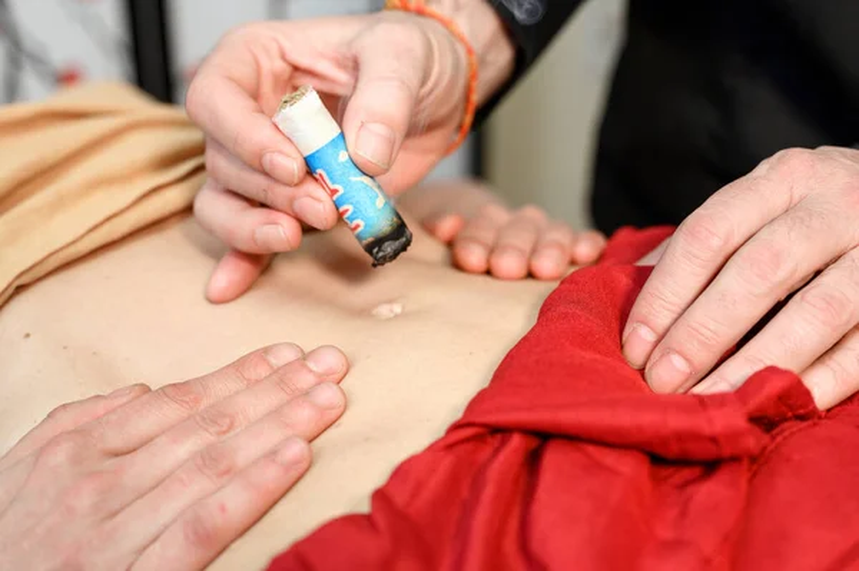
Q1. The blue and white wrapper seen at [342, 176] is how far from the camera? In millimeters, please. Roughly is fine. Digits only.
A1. 501

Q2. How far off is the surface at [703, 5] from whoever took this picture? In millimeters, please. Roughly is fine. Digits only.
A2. 706

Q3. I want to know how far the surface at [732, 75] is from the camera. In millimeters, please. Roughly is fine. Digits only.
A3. 688

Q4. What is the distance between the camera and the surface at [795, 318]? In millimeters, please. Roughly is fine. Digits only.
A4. 454

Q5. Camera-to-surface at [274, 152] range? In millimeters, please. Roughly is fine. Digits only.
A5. 505

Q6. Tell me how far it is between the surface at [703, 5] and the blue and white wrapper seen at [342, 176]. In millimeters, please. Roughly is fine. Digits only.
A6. 293

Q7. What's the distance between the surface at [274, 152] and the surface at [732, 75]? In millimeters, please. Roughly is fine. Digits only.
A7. 289

